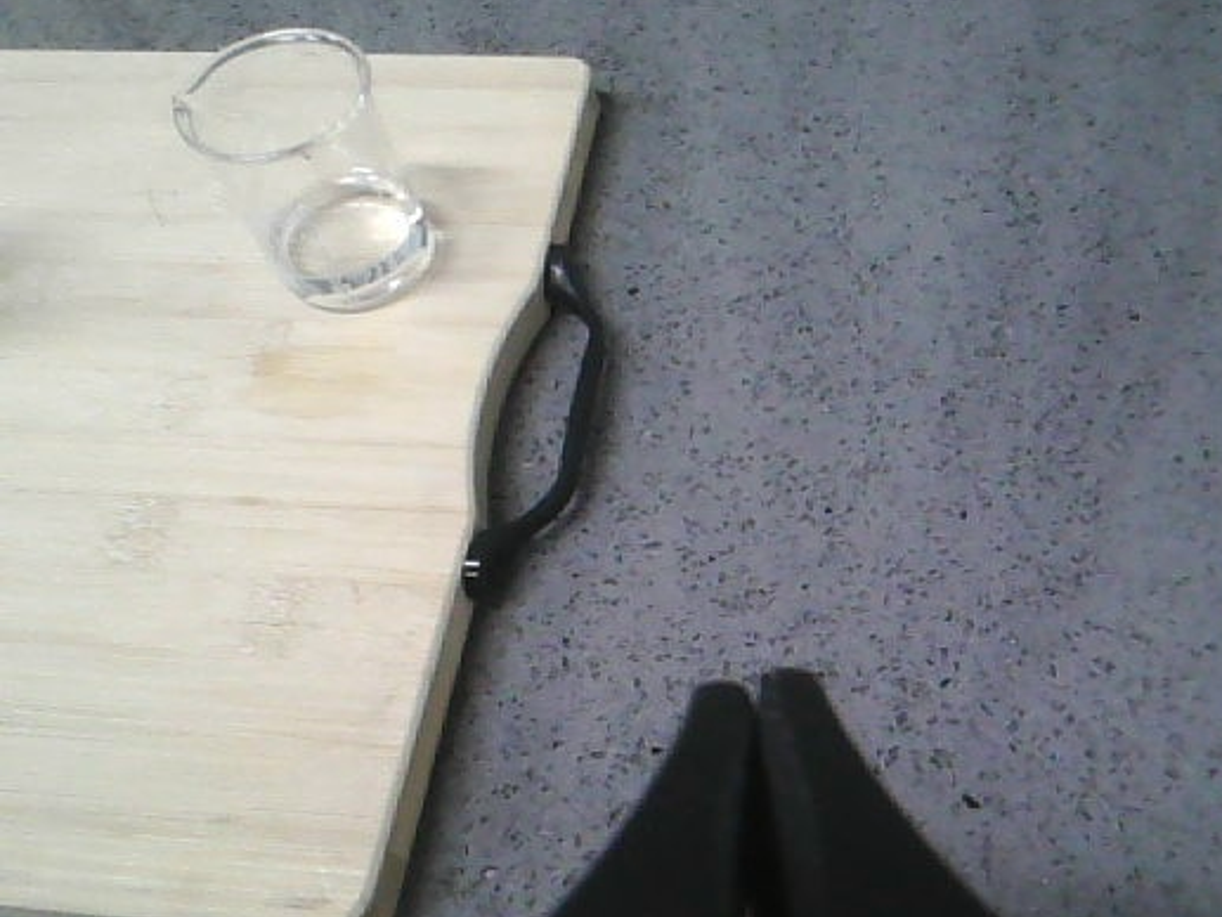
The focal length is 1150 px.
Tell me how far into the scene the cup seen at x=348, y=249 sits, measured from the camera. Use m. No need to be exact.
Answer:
0.32 meters.
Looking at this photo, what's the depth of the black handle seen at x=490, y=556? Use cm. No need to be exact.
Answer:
29 centimeters.
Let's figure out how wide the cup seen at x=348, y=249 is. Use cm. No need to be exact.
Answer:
4 centimeters.
